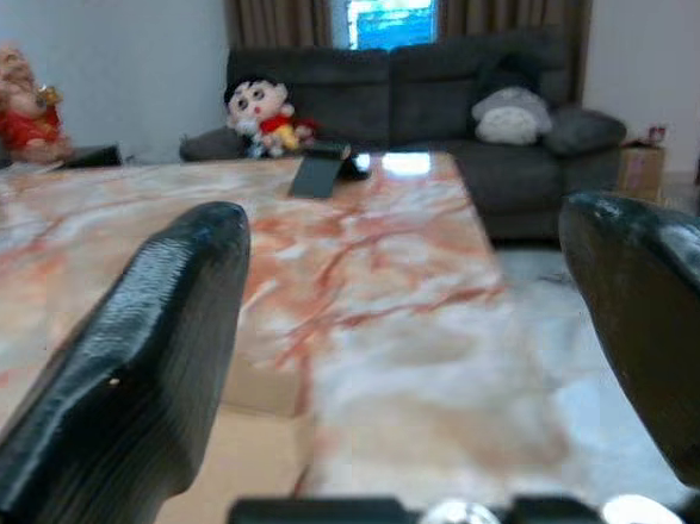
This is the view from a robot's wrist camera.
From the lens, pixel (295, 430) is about 25.1 centimetres away.
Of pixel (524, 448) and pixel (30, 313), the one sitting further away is pixel (30, 313).
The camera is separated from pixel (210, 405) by 7.6 centimetres.
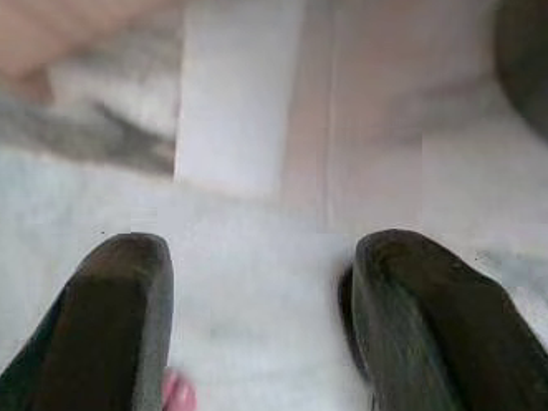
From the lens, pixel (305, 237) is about 64.6 centimetres away.
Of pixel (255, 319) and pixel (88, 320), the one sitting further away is pixel (255, 319).
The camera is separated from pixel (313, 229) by 64.6 centimetres.
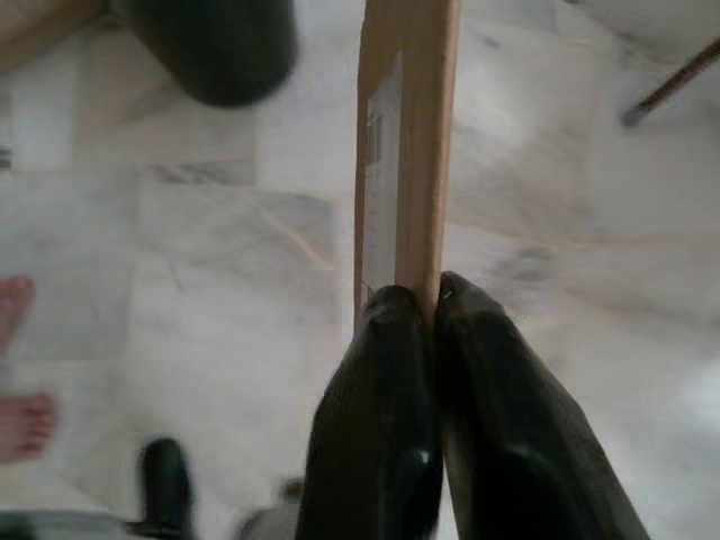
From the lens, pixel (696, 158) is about 80.0 centimetres away.
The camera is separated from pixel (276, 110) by 80.5 centimetres.
